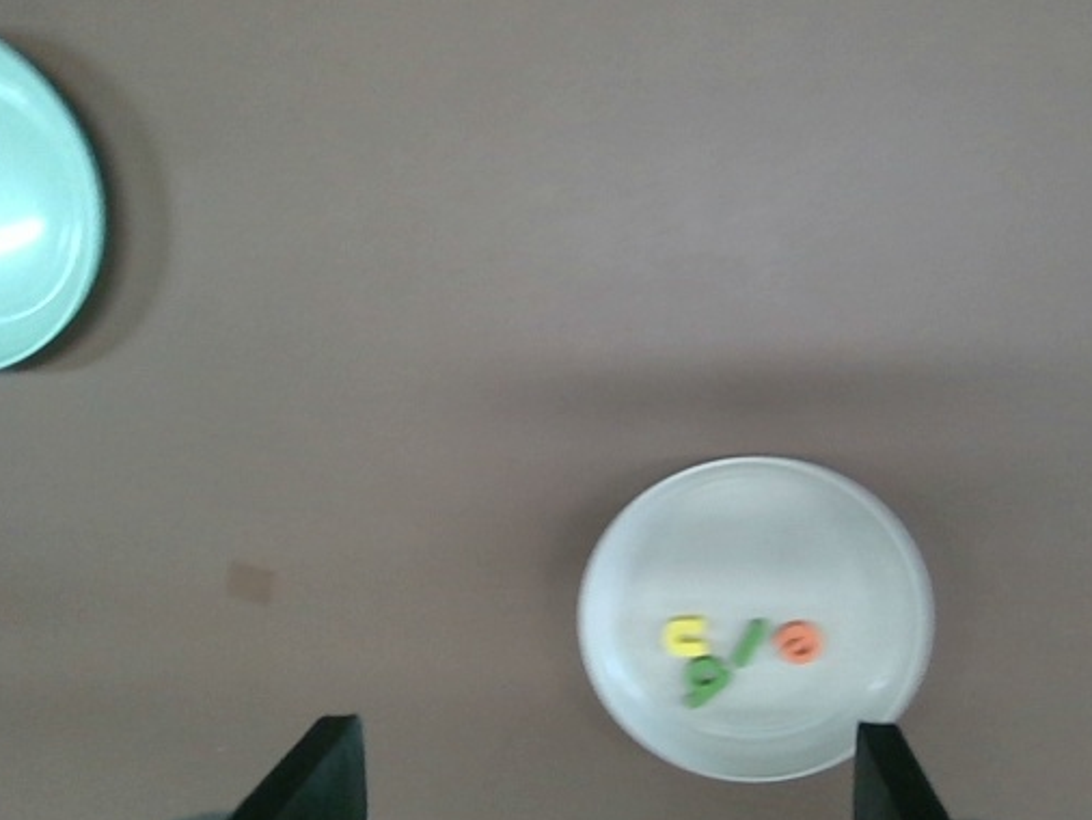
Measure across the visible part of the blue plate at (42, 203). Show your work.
Actual size ≈ 15.5 cm
Opposite edges: (41, 74), (41, 348)
Size in the image = 348 - 74 = 274 px
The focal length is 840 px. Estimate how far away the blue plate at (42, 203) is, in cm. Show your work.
Depth = focal length · actual size / size in the image = 840 · 15.5 / 274 = 47.5 cm
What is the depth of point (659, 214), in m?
0.468
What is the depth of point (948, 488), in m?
0.481
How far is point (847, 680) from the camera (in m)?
0.499
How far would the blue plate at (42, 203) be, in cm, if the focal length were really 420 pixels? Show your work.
Depth = focal length · actual size / size in the image = 420 · 15.5 / 274 = 23.8 cm
